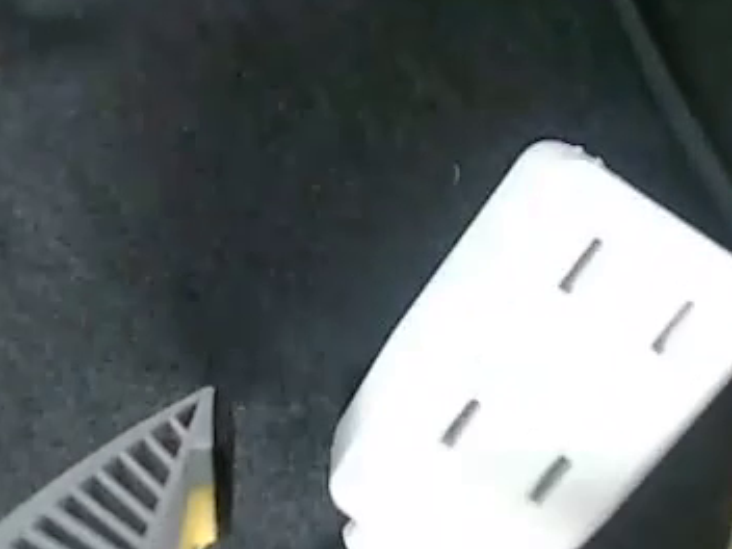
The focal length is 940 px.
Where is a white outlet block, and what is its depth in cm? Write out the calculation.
Pixel: (583, 321)
Edge pixels: (411, 312), (642, 478)
Size in the image = √((642 - 411)² + (478 - 312)²) = 284 px
Actual size ≈ 3.2 cm
Depth = focal length × actual size / size in the image = 940 × 3.2 / 284 = 10.6 cm
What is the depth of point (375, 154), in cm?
12.2
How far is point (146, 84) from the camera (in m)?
0.123
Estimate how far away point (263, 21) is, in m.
0.120
